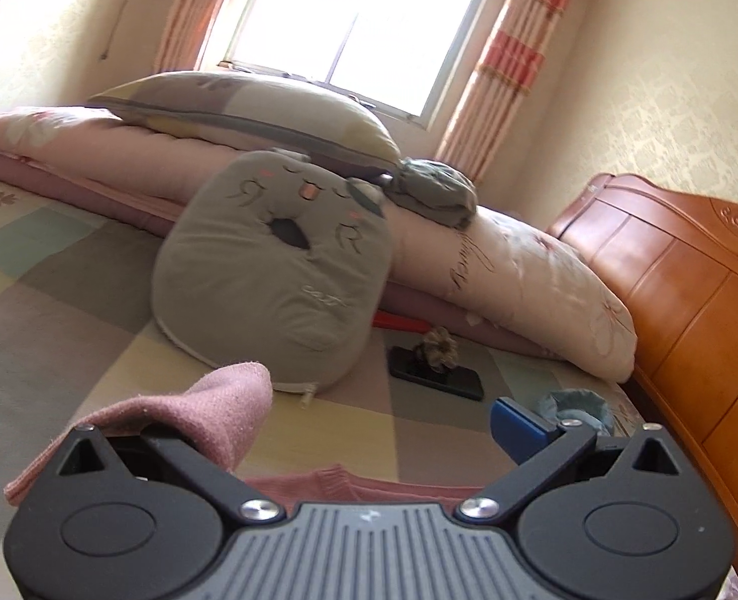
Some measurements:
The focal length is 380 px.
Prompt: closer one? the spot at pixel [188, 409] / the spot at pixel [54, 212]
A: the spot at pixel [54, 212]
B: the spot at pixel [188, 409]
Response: B

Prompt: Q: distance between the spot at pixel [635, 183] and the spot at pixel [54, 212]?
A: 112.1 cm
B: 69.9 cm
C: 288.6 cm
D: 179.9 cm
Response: D

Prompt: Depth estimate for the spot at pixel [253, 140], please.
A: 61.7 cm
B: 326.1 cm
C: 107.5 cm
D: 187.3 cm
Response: A

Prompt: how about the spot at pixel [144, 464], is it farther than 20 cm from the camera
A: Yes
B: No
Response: B

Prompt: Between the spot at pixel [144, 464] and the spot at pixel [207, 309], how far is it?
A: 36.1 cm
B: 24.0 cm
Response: A

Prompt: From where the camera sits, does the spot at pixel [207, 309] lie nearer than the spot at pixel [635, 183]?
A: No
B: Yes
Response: B

